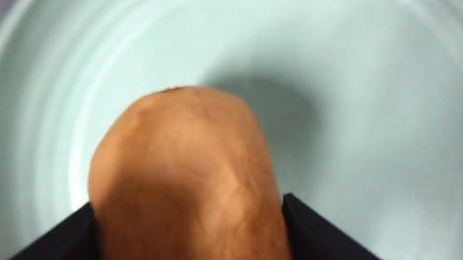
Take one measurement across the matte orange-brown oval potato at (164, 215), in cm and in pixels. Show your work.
True size ≈ 4.5 cm
Edges: (97, 220), (280, 207)
Apparent size = √((280 - 97)² + (220 - 207)²) = 183 px
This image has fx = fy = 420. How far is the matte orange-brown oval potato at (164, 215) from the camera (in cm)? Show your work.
Distance from the camera = focal length · true size / apparent size = 420 · 4.5 / 183 = 10.3 cm
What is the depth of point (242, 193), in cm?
9.7
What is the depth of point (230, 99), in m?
0.112
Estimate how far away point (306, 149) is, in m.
0.147
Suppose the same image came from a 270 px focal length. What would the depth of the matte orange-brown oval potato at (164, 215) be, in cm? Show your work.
Distance from the camera = focal length · true size / apparent size = 270 · 4.5 / 183 = 6.6 cm
